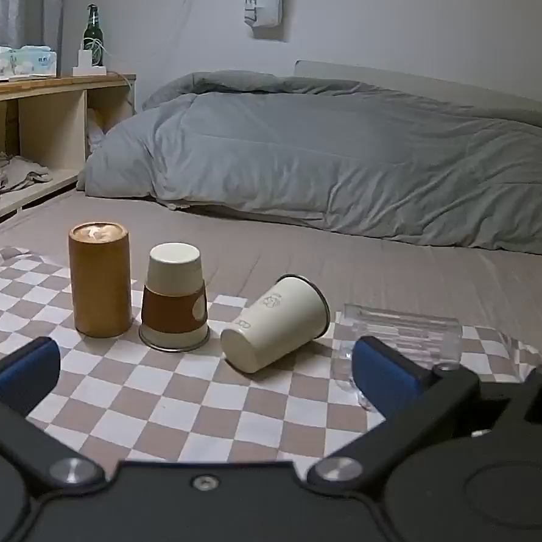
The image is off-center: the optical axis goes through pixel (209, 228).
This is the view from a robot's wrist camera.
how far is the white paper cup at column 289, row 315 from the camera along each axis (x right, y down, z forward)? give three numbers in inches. 3.1, 3.5, 18.3
